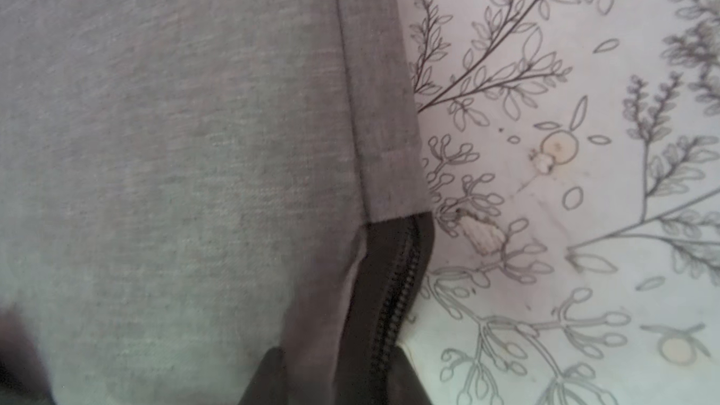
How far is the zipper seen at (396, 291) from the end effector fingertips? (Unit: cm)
2.7
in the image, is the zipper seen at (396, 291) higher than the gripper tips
yes
